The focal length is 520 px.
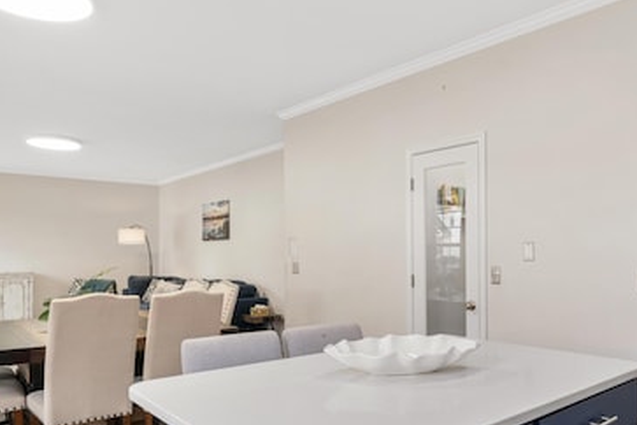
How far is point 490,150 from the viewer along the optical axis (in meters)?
3.15

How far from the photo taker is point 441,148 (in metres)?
3.45

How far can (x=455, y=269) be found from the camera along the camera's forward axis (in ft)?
11.0

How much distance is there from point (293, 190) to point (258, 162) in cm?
216

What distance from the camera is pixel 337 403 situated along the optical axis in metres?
1.31

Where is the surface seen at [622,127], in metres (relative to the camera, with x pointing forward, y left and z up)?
(2.51, -1.53, 0.42)

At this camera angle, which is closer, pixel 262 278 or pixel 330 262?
pixel 330 262

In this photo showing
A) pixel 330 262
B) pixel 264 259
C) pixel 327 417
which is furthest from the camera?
pixel 264 259

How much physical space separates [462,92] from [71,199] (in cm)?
748

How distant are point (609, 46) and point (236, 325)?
15.7ft

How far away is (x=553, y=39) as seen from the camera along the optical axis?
9.35 feet

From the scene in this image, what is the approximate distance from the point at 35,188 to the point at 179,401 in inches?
330

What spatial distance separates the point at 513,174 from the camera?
3002 mm

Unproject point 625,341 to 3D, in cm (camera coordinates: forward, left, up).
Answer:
(242, -154, -65)

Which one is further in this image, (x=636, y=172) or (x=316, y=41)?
(x=316, y=41)

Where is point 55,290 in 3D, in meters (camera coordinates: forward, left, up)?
(8.61, 4.18, -1.29)

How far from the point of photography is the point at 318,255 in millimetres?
4516

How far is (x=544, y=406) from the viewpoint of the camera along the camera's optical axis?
4.07 feet

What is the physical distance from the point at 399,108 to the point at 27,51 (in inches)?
98.7

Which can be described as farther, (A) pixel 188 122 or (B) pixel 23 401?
(A) pixel 188 122

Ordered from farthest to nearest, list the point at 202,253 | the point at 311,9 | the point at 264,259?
the point at 202,253 > the point at 264,259 > the point at 311,9

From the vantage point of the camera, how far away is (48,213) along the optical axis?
343 inches

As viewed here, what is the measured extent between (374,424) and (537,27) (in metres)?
2.60
